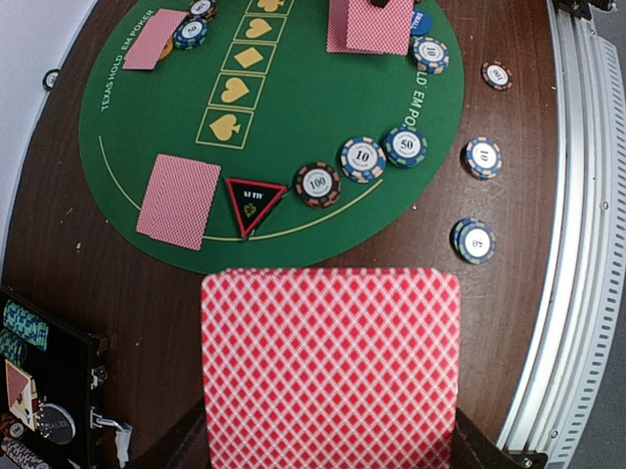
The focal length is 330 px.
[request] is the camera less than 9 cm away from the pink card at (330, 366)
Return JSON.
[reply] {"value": true}
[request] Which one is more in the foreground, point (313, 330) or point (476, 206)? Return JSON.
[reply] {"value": "point (313, 330)"}
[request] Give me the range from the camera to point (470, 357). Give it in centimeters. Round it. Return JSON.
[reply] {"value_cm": 29}
